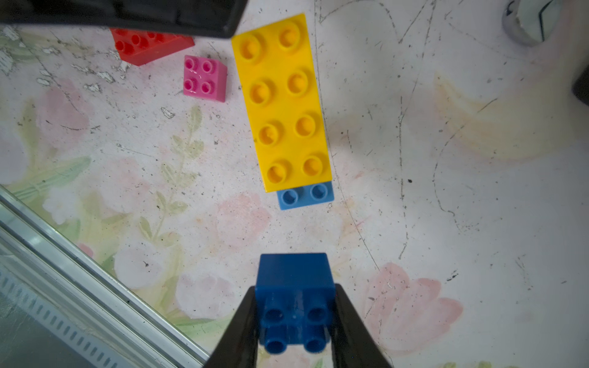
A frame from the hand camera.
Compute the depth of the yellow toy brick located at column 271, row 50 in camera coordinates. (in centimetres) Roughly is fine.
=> ~8 cm
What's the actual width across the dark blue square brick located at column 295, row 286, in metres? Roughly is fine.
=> ~0.03 m
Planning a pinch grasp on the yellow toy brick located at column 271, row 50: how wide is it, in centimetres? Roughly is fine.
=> ~3 cm
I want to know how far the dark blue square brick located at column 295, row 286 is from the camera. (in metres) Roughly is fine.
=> ~0.08 m
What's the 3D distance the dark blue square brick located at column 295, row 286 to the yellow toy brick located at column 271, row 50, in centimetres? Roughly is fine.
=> ~9 cm
